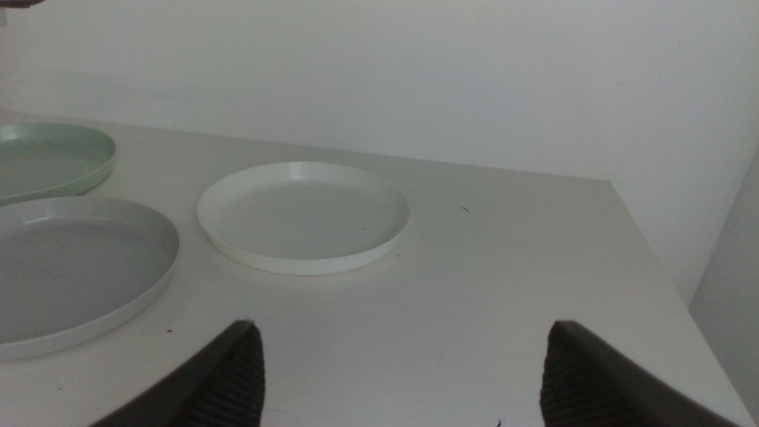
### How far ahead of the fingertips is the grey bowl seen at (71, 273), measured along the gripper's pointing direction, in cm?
It's 25.5 cm.

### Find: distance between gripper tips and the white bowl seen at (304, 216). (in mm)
About 386 mm straight-line.

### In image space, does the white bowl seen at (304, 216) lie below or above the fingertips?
In the picture, the white bowl seen at (304, 216) is above the fingertips.

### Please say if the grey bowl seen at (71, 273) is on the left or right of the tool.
Going by the photo, left.

